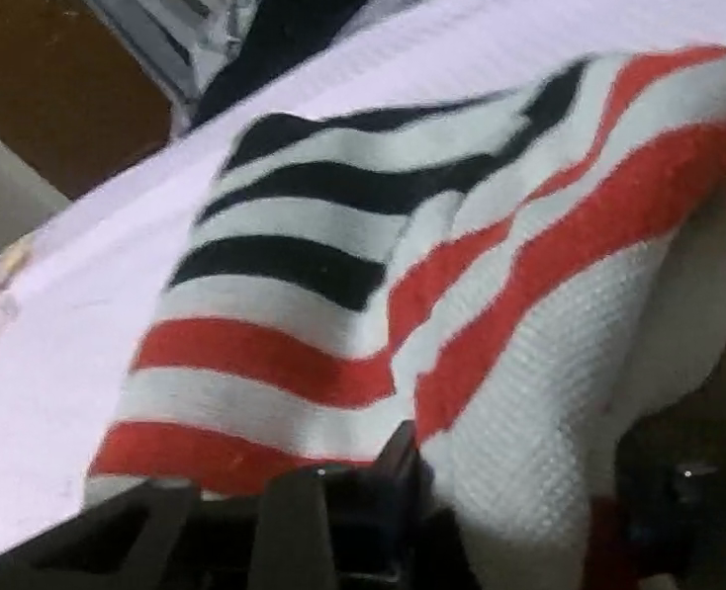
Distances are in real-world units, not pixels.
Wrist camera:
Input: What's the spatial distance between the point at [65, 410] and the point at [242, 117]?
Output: 23.6 cm
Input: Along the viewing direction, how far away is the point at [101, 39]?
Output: 205.9 cm
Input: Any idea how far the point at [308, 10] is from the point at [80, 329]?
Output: 75.8 cm
